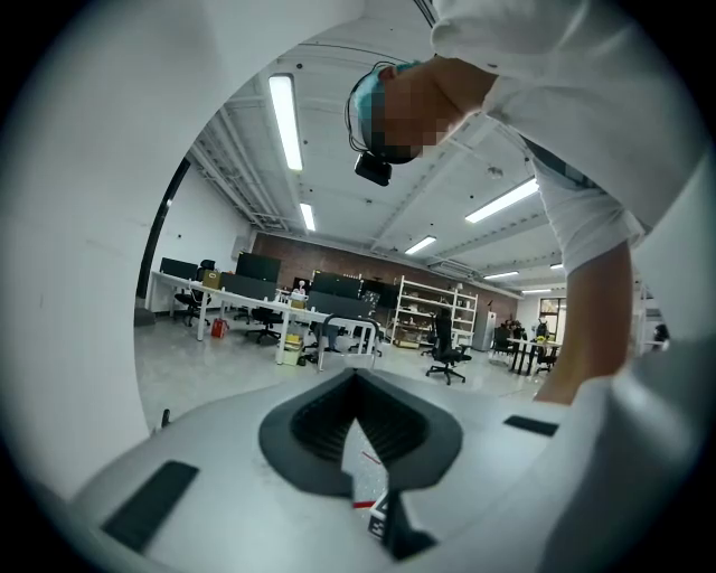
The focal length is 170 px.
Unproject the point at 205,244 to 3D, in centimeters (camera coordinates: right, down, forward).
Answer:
(-308.0, -87.4, 267.9)

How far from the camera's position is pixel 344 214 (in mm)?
3510

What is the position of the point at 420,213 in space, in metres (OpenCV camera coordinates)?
(1.181, -1.410, 2.934)

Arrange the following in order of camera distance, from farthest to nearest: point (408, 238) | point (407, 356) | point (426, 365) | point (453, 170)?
point (408, 238)
point (407, 356)
point (426, 365)
point (453, 170)

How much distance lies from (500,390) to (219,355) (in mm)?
4026

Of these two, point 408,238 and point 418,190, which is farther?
point 408,238

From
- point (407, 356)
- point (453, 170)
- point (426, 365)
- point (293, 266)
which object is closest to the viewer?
point (453, 170)

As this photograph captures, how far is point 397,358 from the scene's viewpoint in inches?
127.20

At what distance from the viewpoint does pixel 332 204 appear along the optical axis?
10.423 ft

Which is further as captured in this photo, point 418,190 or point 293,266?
point 293,266

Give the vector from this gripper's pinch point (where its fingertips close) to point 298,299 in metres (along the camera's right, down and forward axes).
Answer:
(-0.733, 0.090, 1.882)

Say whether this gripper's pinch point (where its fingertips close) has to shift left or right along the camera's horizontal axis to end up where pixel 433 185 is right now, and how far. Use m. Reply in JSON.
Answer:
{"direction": "right", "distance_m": 0.979}

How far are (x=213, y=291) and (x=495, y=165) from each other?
11.611 feet

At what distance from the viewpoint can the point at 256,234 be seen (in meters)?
4.468

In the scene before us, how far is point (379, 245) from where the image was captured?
186.90 inches

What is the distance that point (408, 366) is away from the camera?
2.865 metres

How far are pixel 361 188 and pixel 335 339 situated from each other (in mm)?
2452

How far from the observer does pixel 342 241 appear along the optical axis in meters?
4.707

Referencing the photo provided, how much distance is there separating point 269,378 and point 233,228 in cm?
377.2

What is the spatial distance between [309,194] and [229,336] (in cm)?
289.2

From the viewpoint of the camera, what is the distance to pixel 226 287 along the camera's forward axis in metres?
1.833

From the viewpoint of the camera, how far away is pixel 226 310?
12.594 ft

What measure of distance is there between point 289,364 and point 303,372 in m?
0.246

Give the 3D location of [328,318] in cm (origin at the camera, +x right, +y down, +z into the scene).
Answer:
(-22.6, 23.9, 128.3)

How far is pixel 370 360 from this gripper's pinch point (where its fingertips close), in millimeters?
1441

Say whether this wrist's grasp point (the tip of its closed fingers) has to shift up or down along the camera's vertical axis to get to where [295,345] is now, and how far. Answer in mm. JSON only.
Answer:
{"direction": "down", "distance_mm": 681}

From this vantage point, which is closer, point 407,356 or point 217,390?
point 217,390
